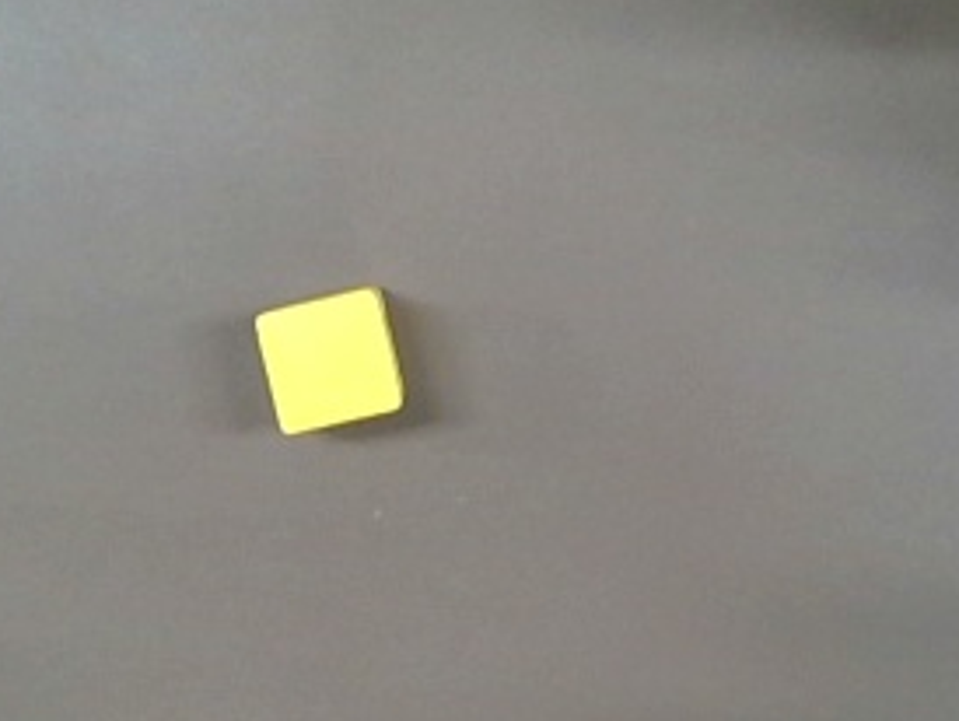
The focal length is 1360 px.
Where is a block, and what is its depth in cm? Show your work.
Pixel: (330, 362)
Opposite edges: (265, 377), (398, 347)
Size in the image = √((398 - 265)² + (377 - 347)²) = 136 px
Actual size ≈ 5.4 cm
Depth = focal length × actual size / size in the image = 1360 × 5.4 / 136 = 54.0 cm
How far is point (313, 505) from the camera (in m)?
0.596
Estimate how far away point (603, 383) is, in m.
0.582
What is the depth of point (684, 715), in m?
0.600
